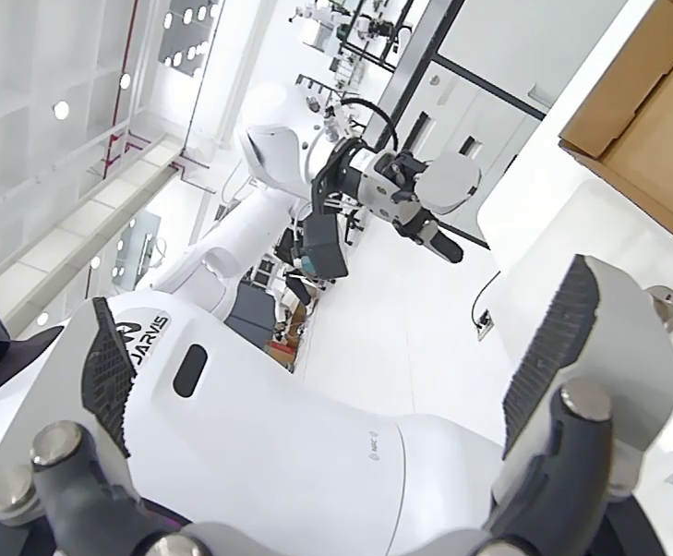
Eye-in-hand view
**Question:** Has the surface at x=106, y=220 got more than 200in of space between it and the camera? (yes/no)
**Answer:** yes

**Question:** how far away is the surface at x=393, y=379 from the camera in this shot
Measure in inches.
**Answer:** 119.5

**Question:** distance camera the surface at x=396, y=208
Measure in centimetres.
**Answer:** 44.1

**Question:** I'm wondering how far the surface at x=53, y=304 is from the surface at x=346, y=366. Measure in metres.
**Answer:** 4.355

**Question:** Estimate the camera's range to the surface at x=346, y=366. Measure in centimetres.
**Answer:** 407.1

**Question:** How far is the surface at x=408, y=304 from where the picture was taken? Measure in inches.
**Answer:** 131.7

